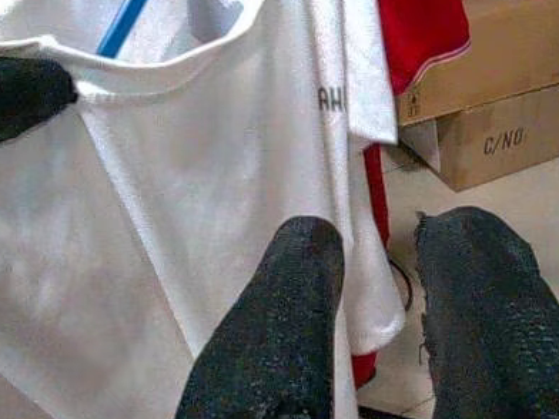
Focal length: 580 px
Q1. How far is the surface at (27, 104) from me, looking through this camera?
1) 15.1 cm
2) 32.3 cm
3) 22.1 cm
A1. 3

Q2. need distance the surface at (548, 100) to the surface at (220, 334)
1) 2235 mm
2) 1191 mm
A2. 2

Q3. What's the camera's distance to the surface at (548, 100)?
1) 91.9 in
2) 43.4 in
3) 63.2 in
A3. 2

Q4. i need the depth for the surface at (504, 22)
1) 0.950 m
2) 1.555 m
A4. 1

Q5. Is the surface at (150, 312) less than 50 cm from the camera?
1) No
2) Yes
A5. 2

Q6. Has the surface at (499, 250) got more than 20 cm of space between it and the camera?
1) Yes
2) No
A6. 2

